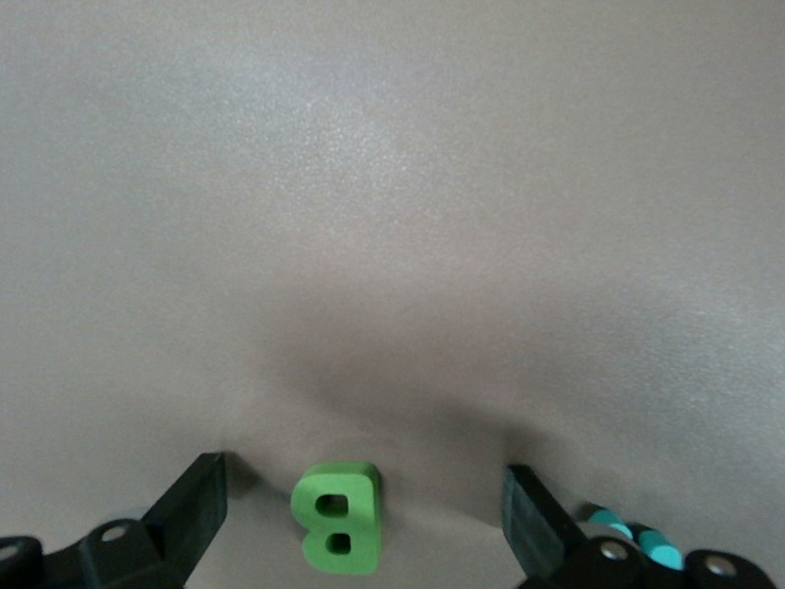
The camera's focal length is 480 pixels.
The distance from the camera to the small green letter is 14.3 centimeters.
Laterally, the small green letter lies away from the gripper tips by 0.8 centimeters left.
